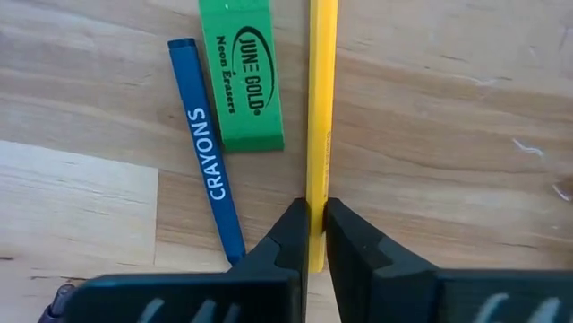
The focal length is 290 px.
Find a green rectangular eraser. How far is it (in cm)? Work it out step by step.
Pixel: (246, 75)
Edge pixels: (211, 78), (276, 71)
Size in pixels = sqrt((276 - 211)^2 + (78 - 71)^2) = 65 px
Real size ≈ 1.9 cm
Distance from the camera = focal length * real size / size in pixels = 290 * 1.9 / 65 = 8.5 cm
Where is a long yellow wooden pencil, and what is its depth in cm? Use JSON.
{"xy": [321, 108], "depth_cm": 9.1}
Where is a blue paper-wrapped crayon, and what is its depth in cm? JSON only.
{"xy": [208, 180], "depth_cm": 9.6}
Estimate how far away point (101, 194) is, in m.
0.102
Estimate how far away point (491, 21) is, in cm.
8.9
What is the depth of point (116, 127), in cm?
9.4
